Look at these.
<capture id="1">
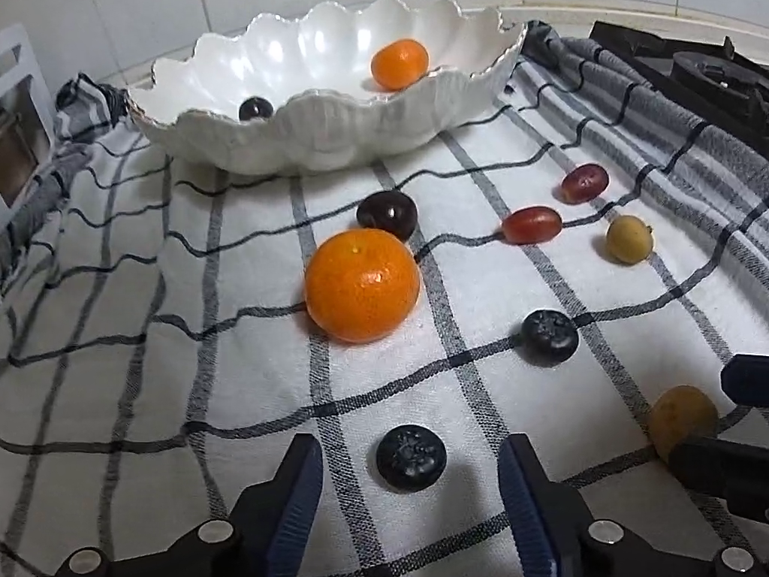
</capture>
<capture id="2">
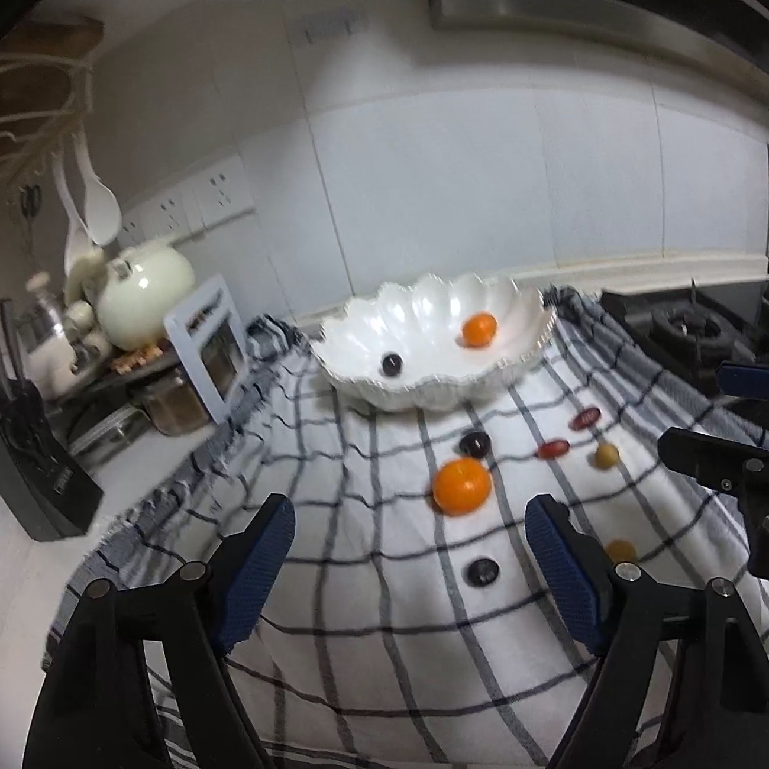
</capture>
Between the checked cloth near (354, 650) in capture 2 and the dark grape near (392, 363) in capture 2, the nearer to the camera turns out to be the checked cloth.
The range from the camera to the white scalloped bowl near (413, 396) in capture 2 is 13 inches.
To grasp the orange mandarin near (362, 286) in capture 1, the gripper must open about 2 inches.
